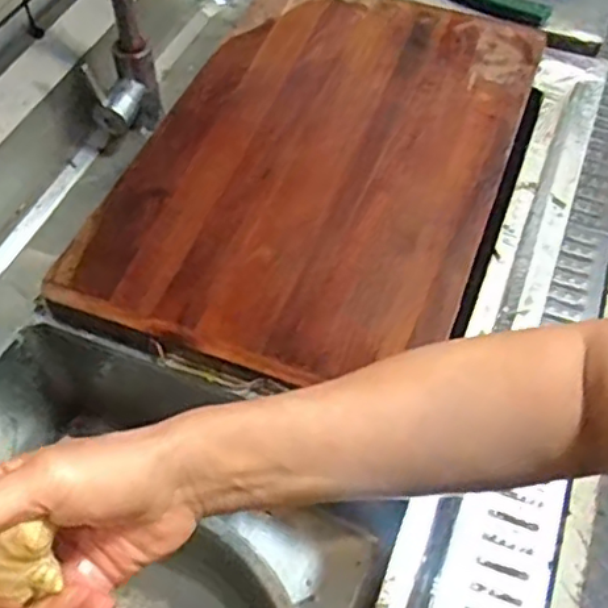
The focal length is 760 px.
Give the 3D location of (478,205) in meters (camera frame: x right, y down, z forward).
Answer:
(0.192, -0.108, 0.841)

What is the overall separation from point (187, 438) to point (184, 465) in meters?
0.012

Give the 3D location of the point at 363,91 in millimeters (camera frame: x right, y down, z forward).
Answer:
(71, -251, 897)

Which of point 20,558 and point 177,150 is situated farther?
point 177,150

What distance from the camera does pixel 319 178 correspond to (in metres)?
0.814

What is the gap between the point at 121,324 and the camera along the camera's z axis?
70.8 cm

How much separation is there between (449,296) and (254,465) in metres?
0.438

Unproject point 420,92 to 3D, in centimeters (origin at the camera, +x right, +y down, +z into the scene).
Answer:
(13.9, -25.2, 90.6)

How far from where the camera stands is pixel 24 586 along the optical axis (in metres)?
0.322

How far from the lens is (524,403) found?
1.156ft

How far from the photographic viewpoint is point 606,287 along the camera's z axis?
1.878 meters

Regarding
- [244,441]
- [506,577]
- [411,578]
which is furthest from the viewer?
[506,577]

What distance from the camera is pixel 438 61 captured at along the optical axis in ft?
3.075

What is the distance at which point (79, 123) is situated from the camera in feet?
2.900

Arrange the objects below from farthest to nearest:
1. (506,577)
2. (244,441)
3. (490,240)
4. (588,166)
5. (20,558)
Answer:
(588,166) → (506,577) → (490,240) → (244,441) → (20,558)

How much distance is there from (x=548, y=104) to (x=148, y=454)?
0.811 m

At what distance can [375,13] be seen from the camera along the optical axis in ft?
3.382

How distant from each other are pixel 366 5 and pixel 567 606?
3.533 feet

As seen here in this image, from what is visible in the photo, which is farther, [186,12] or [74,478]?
[186,12]

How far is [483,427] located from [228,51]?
0.718 m

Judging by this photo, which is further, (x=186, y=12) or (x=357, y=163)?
(x=186, y=12)

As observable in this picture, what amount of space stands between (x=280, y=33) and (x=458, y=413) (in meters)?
0.735

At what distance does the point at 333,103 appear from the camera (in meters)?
0.882
